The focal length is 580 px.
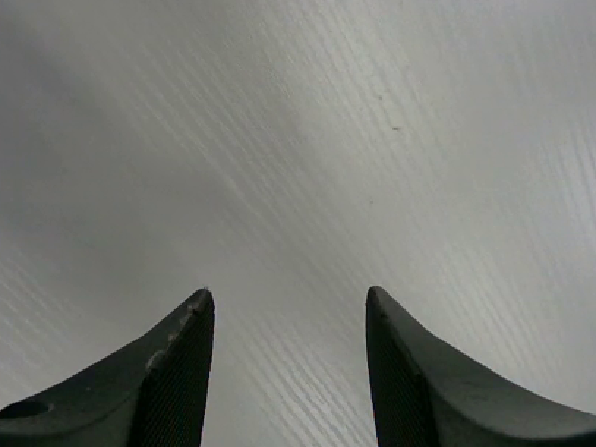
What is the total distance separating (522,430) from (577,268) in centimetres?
21.4

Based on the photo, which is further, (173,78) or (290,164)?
(290,164)

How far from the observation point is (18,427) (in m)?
0.062

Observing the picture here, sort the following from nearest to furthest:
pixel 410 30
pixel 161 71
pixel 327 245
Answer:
pixel 161 71
pixel 410 30
pixel 327 245

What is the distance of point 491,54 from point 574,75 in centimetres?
3.9

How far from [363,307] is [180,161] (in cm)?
9.3

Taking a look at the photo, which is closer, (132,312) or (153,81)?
(153,81)

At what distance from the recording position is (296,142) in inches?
7.20

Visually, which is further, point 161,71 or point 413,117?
point 413,117

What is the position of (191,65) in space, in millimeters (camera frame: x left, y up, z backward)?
(30, 45, -162)

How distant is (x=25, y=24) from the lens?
0.144 metres

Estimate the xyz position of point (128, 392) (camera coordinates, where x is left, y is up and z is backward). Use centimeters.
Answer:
(2.4, -2.4, -8.2)

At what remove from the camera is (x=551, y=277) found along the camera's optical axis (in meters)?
0.249

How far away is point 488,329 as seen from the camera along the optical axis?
25.0cm

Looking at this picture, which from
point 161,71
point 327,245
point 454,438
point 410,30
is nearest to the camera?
point 454,438

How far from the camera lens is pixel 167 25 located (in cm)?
15.5

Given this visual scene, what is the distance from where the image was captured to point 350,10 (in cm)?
17.1

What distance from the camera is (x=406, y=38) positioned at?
0.593ft

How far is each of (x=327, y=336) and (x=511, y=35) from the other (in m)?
0.126

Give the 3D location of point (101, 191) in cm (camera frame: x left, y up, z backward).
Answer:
(5.8, 0.9, -16.8)

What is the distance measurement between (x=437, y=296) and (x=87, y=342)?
0.133 meters

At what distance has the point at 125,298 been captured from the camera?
7.30 inches

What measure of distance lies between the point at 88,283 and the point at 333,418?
0.120m
